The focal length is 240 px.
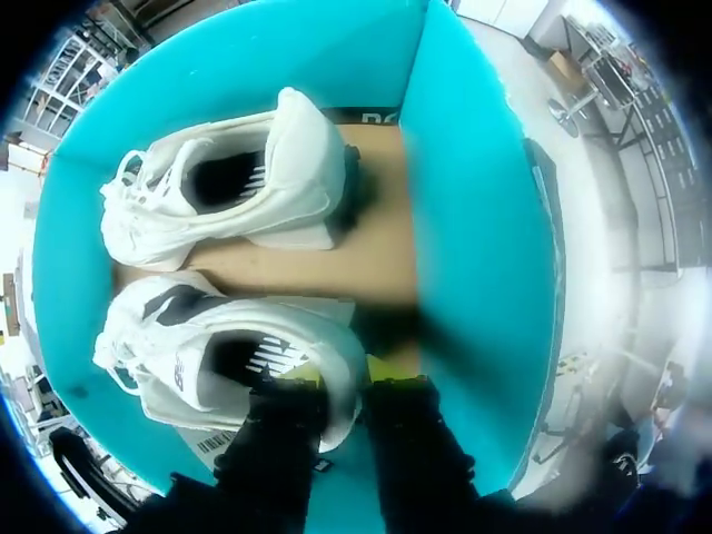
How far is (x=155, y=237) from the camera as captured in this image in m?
0.11

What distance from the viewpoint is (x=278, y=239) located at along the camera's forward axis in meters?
0.18

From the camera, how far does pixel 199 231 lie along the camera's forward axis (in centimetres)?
11.7

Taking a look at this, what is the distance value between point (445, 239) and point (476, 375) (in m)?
0.08

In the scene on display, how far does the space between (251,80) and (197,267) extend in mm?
182

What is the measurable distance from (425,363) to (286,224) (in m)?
0.15

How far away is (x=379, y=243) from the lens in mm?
199

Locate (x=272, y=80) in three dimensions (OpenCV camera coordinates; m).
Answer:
(-0.060, -0.149, 0.133)

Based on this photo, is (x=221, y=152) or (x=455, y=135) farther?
(x=221, y=152)

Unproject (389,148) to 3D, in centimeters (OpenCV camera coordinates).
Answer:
(3.9, -11.4, 19.8)

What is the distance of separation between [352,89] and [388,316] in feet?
0.65

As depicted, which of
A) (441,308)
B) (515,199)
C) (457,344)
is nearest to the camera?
(515,199)

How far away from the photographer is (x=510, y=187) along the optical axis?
6.4 cm

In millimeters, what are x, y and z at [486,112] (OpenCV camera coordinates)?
(55, -62, 65)

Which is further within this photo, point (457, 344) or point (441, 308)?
point (441, 308)

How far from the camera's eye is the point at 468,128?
0.270ft

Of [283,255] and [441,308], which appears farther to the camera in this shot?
[283,255]

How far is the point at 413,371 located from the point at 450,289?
0.349 feet

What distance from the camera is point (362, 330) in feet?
0.65

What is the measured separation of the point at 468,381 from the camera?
102mm

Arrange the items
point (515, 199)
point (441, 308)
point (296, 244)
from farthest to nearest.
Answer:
point (296, 244), point (441, 308), point (515, 199)

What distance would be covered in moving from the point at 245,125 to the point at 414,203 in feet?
0.48

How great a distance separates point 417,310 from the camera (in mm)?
198
